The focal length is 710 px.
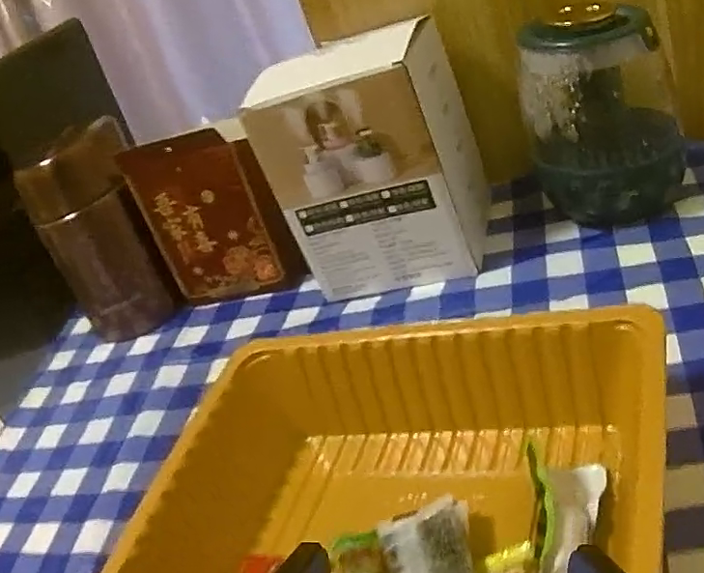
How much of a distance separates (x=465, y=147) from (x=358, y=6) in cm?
15.7

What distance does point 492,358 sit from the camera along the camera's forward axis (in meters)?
0.400

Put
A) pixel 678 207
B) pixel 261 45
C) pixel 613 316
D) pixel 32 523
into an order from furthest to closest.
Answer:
pixel 261 45, pixel 678 207, pixel 32 523, pixel 613 316

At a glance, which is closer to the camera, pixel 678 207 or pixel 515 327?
pixel 515 327

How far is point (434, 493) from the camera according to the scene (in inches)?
15.57

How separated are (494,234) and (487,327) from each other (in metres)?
0.219

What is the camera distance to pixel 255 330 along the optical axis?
61.1 centimetres

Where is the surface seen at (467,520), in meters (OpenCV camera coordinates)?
(0.061, 0.124, 0.369)

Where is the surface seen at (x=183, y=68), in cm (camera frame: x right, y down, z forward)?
(-38.1, -48.8, 153.3)

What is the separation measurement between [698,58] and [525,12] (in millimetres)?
161

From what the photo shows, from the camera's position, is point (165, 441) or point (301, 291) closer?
point (165, 441)

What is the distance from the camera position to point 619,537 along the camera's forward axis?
1.039ft

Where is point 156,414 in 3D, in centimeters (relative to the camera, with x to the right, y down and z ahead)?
(-15.8, 9.8, 56.2)

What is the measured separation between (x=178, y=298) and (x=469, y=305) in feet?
1.004

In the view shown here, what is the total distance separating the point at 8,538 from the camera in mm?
493

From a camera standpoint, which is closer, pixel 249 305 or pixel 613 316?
pixel 613 316

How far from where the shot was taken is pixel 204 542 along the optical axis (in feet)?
1.278

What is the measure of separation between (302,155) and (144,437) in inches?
9.65

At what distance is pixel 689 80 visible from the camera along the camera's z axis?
0.587 m

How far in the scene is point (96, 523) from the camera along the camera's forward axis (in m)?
0.475

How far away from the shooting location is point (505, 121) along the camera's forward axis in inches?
25.11

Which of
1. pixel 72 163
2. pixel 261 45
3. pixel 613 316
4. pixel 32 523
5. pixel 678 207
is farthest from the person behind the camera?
pixel 261 45

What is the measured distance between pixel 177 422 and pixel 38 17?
1340 mm
